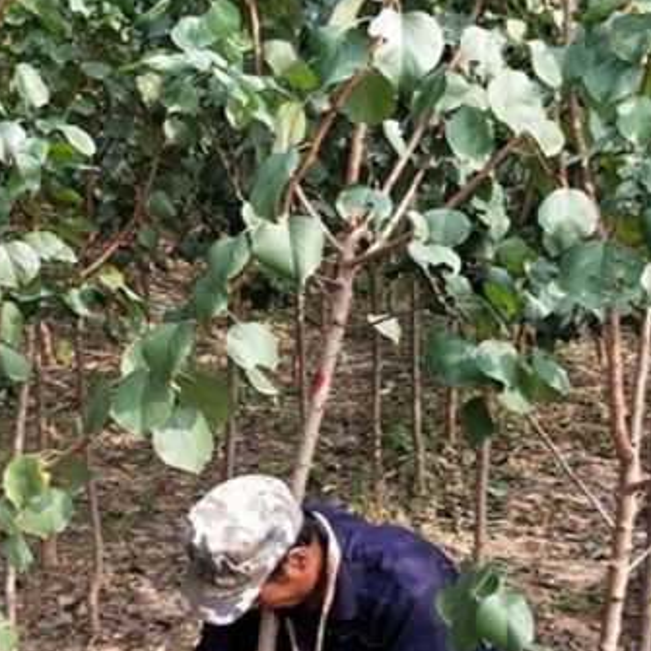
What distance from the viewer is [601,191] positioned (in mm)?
1941

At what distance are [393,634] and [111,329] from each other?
1.38 metres

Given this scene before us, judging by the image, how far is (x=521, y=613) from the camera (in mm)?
1518

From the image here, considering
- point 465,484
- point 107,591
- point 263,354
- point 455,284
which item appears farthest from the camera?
point 465,484

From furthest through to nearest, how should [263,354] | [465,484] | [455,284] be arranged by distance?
[465,484]
[455,284]
[263,354]

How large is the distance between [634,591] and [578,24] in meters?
2.64

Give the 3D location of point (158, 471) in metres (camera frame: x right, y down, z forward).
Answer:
(-0.79, 0.69, 5.38)

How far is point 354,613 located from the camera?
2274 millimetres

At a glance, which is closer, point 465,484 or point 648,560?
point 648,560

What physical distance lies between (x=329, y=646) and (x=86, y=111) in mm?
1421

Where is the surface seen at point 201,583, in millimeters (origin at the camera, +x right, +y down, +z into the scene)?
(-229, 477, 2101)

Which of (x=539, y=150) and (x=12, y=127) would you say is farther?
(x=12, y=127)

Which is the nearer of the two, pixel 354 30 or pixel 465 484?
pixel 354 30

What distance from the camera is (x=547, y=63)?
1548mm

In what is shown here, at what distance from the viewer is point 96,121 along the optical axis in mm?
3387

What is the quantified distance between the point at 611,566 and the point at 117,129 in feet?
6.13

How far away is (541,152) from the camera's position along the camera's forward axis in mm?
1641

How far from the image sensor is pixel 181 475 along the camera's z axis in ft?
17.8

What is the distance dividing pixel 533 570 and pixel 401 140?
103 inches

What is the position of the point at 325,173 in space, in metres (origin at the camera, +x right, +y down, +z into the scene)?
(0.00, -0.45, 3.39)

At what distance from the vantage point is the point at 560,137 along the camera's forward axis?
60.4 inches

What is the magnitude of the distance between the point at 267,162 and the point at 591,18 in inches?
22.2

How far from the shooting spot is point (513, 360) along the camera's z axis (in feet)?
5.27
